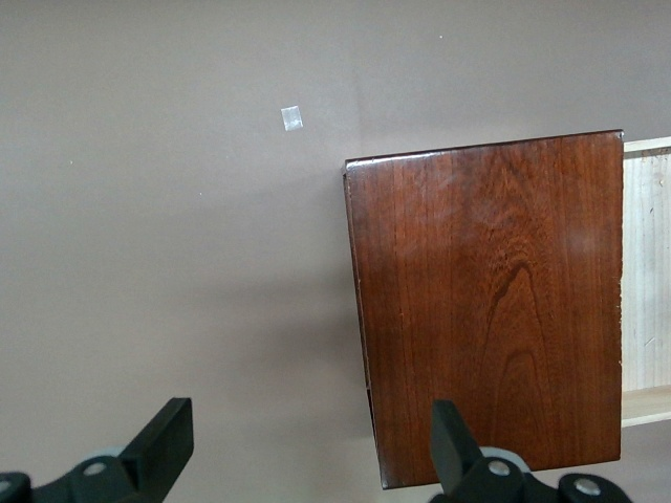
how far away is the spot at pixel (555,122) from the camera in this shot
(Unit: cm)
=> approximately 56.9 cm
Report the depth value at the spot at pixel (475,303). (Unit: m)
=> approximately 0.392 m
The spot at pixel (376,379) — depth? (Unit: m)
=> approximately 0.403 m
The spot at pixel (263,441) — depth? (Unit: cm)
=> approximately 64.3 cm
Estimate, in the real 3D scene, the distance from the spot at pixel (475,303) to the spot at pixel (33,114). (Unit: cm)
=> approximately 62.3 cm
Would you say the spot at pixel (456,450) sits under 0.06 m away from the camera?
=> no
